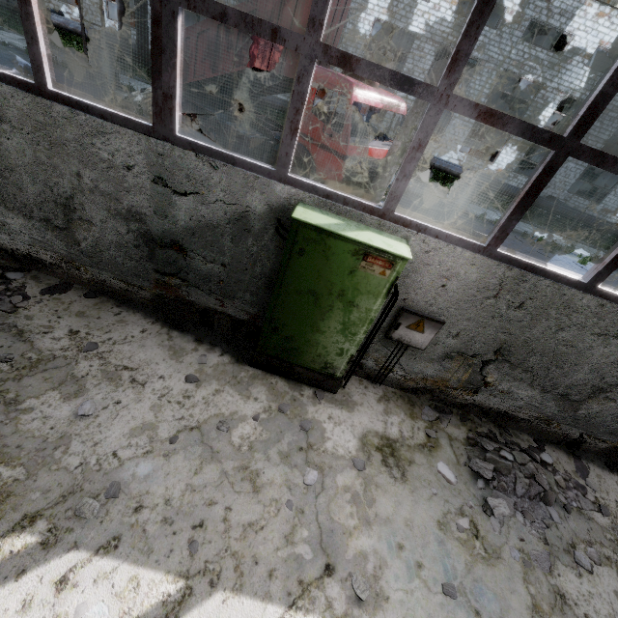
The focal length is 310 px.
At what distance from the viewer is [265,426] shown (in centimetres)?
406

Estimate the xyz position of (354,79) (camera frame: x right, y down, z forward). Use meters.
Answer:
(1.15, -5.77, 7.77)

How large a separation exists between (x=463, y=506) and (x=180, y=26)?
623 centimetres

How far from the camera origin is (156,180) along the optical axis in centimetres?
372

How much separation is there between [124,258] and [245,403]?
274 cm

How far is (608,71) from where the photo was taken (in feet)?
8.70

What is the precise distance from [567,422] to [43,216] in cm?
856

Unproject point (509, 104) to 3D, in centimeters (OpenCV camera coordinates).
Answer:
(2290, -2334, 3531)

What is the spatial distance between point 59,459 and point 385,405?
417cm

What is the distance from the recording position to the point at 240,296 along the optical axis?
458 cm

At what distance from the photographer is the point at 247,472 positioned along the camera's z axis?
357 centimetres

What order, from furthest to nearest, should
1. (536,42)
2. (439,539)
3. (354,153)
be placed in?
(536,42) → (354,153) → (439,539)

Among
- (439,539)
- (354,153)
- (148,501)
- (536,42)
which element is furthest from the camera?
(536,42)

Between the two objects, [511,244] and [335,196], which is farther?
[511,244]

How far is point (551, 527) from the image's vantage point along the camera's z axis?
4160 millimetres

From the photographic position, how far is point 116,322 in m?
4.62

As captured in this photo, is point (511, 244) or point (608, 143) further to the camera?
point (608, 143)

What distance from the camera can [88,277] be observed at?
482 centimetres

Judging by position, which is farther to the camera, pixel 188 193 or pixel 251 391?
pixel 251 391

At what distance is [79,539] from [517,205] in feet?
17.6

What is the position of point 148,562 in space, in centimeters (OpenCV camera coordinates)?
(-144, 227, 277)

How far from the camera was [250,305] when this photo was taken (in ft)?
15.3

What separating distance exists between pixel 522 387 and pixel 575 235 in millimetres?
21655
